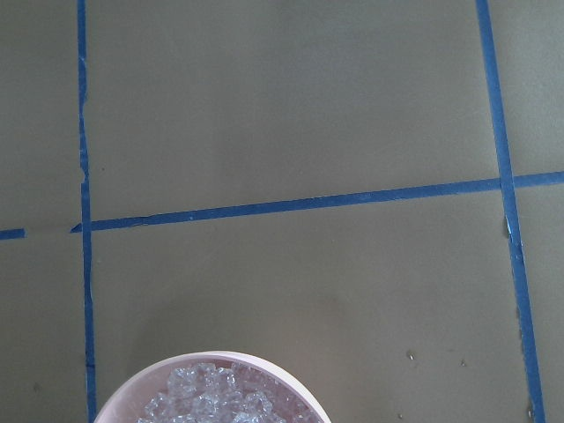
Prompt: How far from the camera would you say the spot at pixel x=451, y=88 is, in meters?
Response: It's about 0.371 m away.

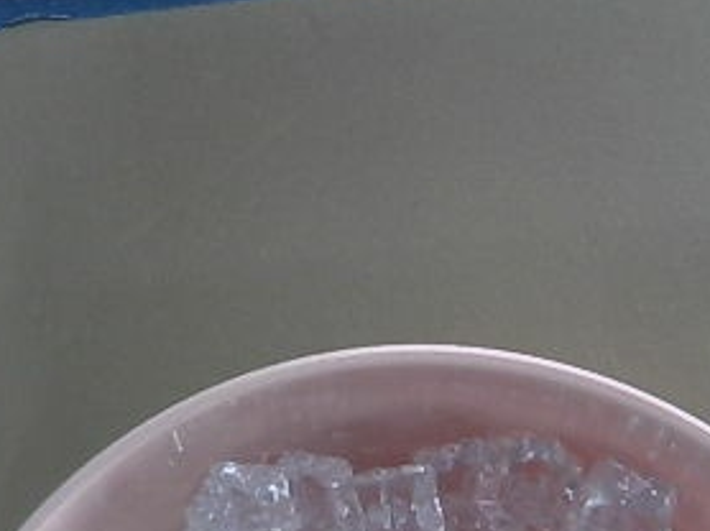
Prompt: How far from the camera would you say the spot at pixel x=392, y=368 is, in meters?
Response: It's about 0.226 m away.

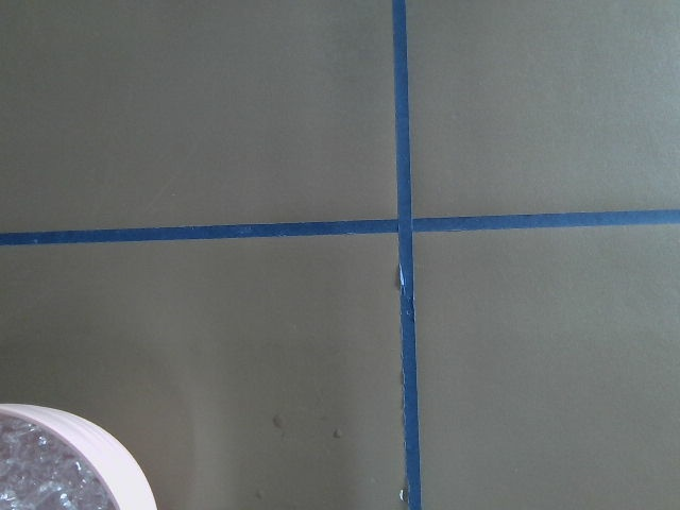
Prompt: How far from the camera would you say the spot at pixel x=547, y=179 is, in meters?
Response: It's about 0.360 m away.

